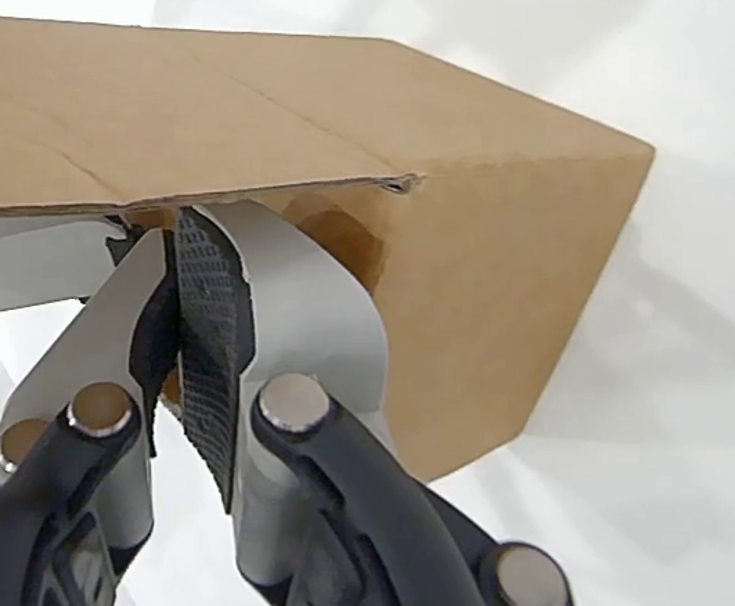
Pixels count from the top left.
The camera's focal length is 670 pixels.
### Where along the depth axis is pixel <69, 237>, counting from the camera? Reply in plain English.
The camera is separated from pixel <69, 237> by 12.9 cm.

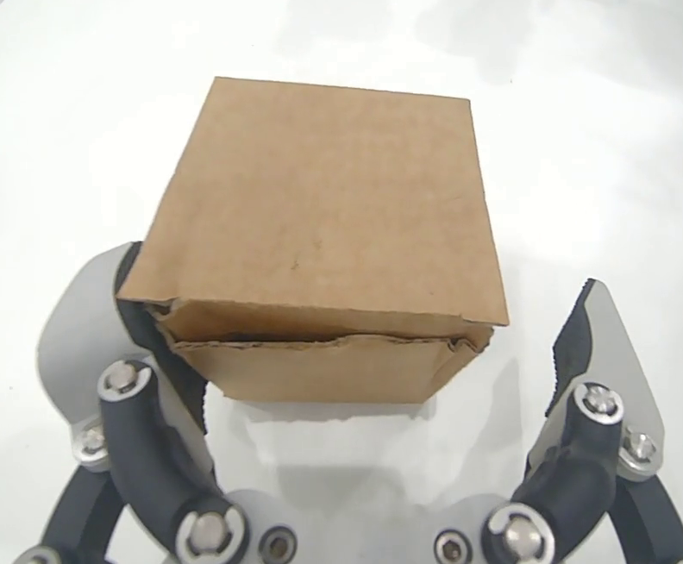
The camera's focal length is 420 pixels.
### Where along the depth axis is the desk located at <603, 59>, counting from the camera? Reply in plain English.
The camera is separated from the desk located at <603, 59> by 25.0 cm.

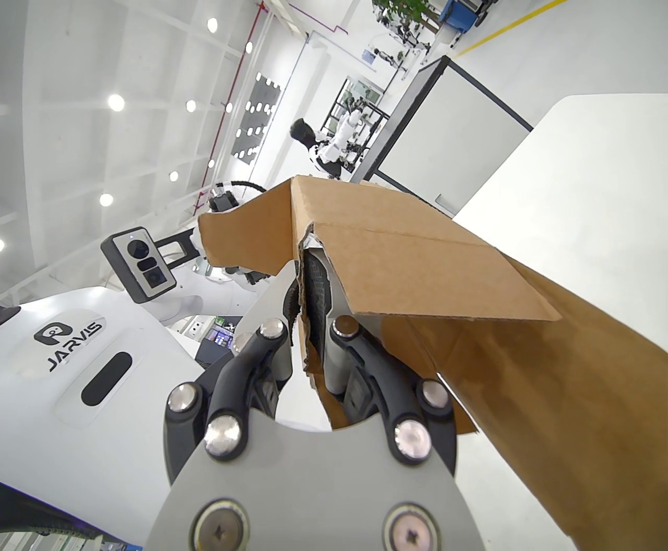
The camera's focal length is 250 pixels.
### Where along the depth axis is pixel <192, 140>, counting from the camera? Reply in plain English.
The camera is separated from pixel <192, 140> by 575.6 cm.

